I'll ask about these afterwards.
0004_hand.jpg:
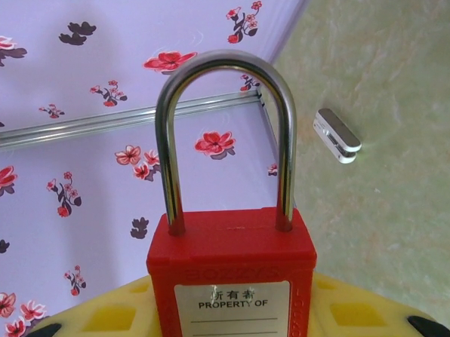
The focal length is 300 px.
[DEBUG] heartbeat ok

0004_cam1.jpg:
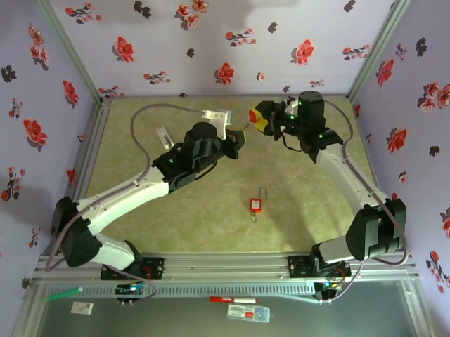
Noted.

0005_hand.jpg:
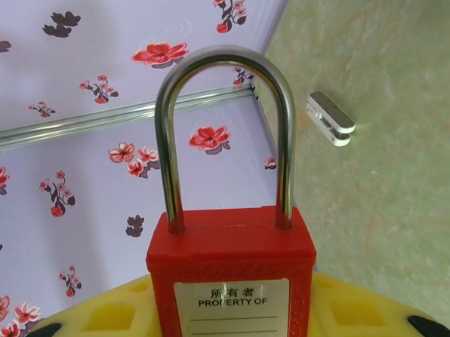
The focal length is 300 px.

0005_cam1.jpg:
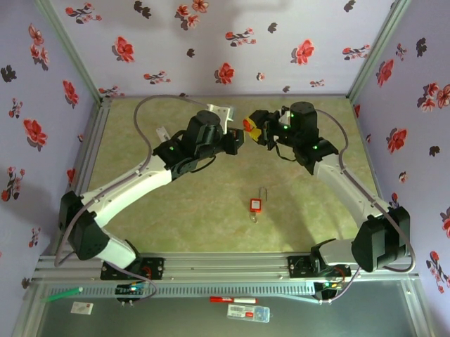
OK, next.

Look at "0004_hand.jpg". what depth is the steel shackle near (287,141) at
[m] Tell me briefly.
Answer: That's 0.072 meters.
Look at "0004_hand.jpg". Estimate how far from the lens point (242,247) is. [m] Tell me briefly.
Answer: The depth is 0.070 meters.
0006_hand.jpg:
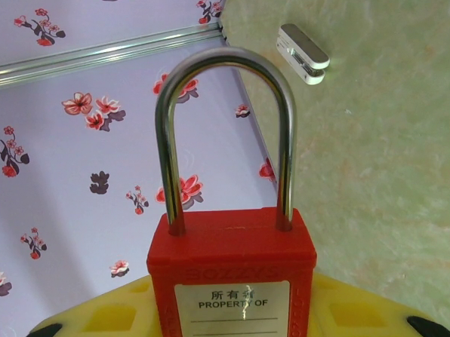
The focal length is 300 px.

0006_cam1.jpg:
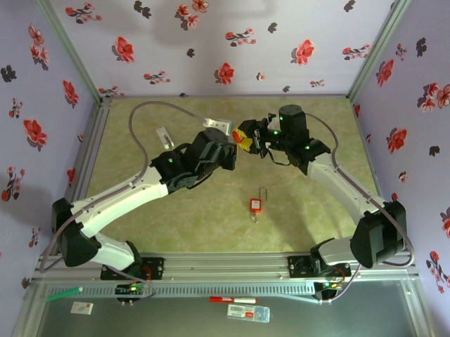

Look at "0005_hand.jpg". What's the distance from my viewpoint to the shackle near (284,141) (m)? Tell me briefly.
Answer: Roughly 0.068 meters from the viewpoint.
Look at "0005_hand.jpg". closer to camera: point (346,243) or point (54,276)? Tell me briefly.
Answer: Point (346,243) is the nearer one.
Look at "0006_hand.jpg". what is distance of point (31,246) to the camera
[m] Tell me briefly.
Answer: I'd estimate 0.662 meters.
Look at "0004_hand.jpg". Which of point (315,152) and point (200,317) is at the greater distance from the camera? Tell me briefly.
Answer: I think point (315,152).
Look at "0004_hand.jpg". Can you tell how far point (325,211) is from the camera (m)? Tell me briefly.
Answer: Estimated at 0.610 meters.
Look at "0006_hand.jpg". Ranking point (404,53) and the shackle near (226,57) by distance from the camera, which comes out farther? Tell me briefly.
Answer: point (404,53)
